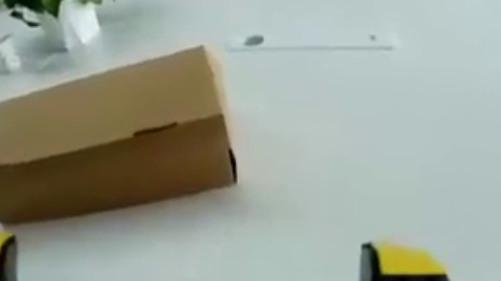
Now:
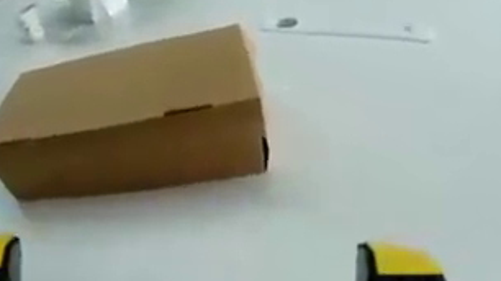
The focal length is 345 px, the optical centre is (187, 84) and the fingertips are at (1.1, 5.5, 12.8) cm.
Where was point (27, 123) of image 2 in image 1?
[6, 149]
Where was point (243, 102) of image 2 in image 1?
[206, 119]
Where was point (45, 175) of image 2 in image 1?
[25, 199]
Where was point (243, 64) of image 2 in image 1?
[207, 84]
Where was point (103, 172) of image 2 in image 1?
[81, 193]
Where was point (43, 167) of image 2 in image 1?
[23, 191]
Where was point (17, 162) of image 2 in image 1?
out of view
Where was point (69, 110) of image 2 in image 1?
[46, 135]
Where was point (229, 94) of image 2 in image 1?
[194, 113]
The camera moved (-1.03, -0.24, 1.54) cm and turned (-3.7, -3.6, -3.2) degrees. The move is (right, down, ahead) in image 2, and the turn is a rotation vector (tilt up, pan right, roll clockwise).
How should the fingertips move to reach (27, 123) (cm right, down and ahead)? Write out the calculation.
In image 1: (6, 149)
Lens distortion: too large to triangulate
Depth by eye ~ 32.4 cm
Right of the camera ~ -16.4 cm
Down from the camera ~ 4.0 cm
Offset = (right, down, depth) - fingertips = (-16.4, 4.0, 32.4) - (1.1, 5.5, 12.8) = (-17.5, -1.5, 19.6) cm
Would the fingertips close on that exact spot? no
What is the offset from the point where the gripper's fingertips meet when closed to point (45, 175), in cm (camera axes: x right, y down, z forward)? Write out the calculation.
In image 1: (25, 199)
Lens distortion: too large to triangulate
Depth by eye ~ 33.0 cm
Right of the camera ~ -14.9 cm
Down from the camera ~ 9.6 cm
Offset = (right, down, depth) - fingertips = (-14.9, 9.6, 33.0) - (1.1, 5.5, 12.8) = (-16.0, 4.1, 20.2) cm
Would the fingertips close on that exact spot? no
